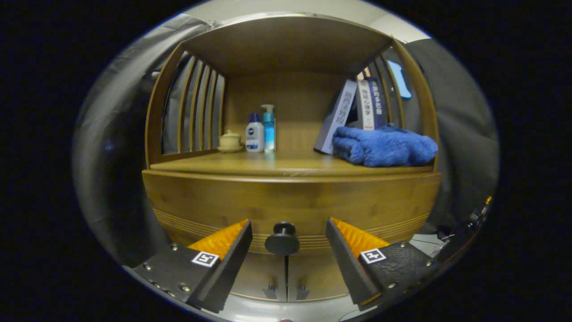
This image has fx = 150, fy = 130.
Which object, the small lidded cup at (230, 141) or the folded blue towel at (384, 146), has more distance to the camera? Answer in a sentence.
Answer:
The small lidded cup sits farther back.
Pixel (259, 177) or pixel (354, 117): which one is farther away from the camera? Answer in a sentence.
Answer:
The more distant is pixel (354, 117).
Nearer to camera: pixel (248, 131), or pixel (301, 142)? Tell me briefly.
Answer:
Pixel (248, 131).
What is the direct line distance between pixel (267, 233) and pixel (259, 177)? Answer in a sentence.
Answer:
I'd say 3.6 inches.
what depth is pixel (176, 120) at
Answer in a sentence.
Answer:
It's 19.1 inches away.
